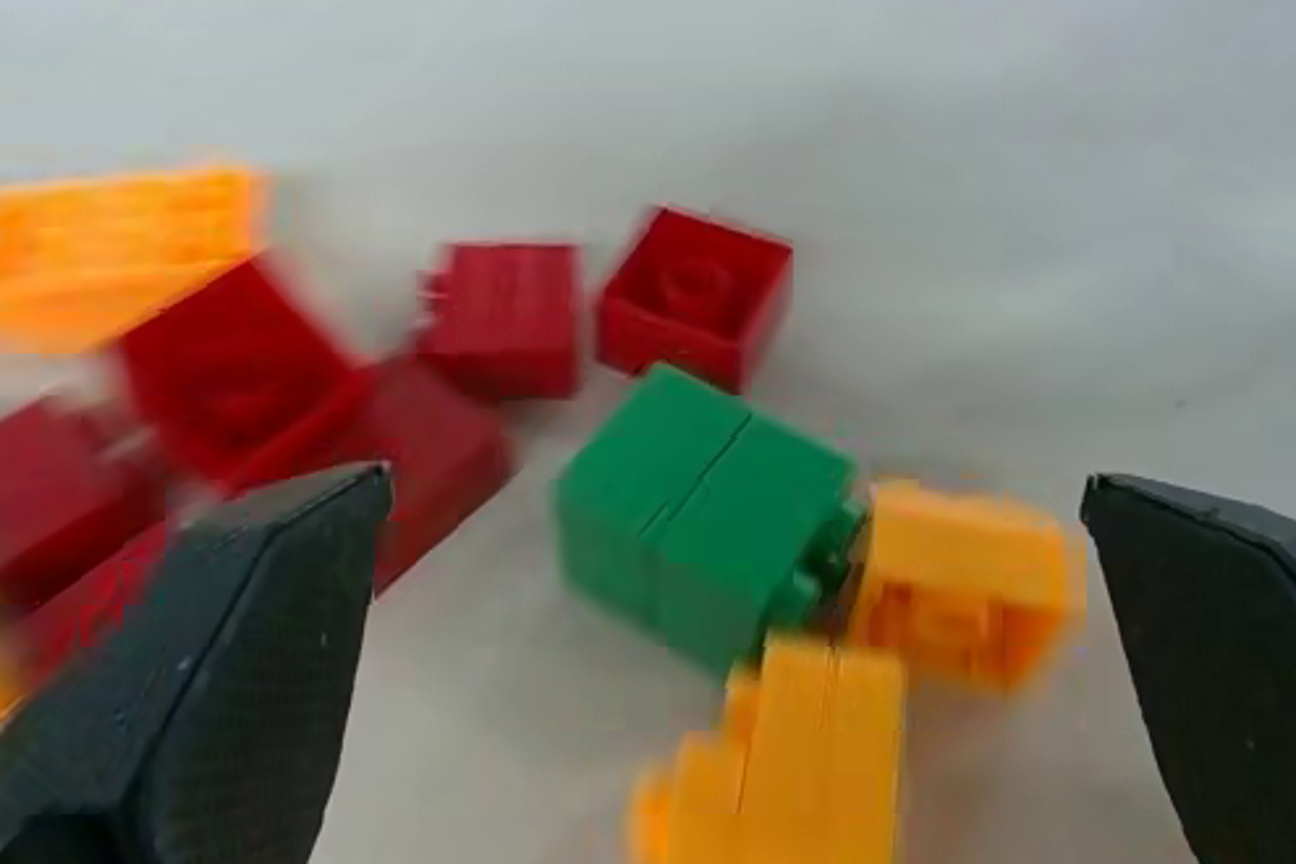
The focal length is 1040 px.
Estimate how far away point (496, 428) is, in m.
0.18
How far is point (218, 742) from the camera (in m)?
0.06
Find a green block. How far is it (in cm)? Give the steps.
Position in the image: (700, 506)
Edge pixels: (665, 640), (841, 453)
Size in pixels = √((841 − 665)² + (640 − 453)²) = 257 px
Actual size ≈ 4.2 cm
Depth = focal length × actual size / size in pixels = 1040 × 4.2 / 257 = 17.0 cm
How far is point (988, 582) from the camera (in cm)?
14.9
